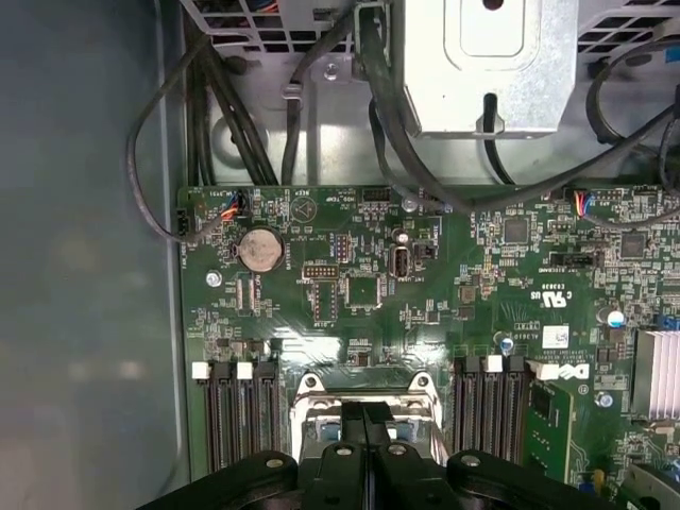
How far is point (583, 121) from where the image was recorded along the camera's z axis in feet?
0.69

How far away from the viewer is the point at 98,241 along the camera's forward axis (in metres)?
0.14

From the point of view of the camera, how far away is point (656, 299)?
207 mm

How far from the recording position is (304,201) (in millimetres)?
201

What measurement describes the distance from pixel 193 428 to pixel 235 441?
0.072 feet

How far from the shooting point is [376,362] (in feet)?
0.69

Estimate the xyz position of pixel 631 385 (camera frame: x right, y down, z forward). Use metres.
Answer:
(0.150, 0.064, 0.212)

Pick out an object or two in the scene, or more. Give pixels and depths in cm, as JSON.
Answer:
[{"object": "silver cpu cover", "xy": [318, 395], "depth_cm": 20.1}]

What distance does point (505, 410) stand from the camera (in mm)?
209

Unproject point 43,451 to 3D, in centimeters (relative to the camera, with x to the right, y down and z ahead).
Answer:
(-7.8, 5.1, 11.1)

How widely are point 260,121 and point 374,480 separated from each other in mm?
171

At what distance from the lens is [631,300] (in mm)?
207

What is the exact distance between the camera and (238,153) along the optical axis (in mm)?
212

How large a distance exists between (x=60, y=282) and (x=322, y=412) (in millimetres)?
129

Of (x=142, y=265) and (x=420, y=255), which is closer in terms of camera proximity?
(x=142, y=265)

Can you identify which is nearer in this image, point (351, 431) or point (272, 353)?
point (351, 431)

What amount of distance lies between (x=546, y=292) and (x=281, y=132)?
0.507 ft

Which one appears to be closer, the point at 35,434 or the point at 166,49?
the point at 35,434
